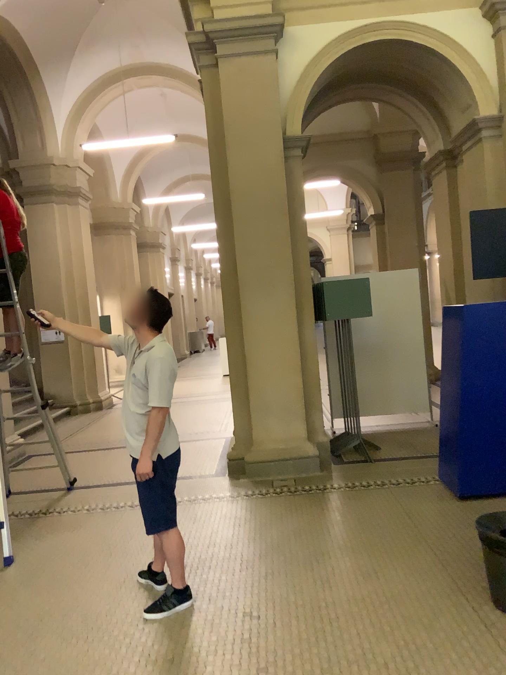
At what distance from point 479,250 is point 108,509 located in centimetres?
363

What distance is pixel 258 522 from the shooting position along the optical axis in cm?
411

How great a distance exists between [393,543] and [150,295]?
217 centimetres

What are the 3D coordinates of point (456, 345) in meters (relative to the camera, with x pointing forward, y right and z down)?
(4.27, 1.54, 0.08)

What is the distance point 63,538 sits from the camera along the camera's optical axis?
4125mm

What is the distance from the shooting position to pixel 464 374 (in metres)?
4.19

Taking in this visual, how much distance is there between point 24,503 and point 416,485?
10.7 ft

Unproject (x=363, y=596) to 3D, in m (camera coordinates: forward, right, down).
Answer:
(2.94, 0.57, 1.36)

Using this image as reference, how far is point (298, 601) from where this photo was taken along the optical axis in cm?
294

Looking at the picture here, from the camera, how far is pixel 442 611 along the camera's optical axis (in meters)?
2.73

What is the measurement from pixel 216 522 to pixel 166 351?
1.84 m

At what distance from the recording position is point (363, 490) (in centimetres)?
458

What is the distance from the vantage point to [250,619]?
2814mm

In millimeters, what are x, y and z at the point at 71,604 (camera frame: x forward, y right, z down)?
(3150, -1026, 1504)

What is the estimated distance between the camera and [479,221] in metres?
4.33

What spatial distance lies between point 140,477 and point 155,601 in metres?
0.70

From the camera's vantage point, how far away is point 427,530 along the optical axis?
12.2ft
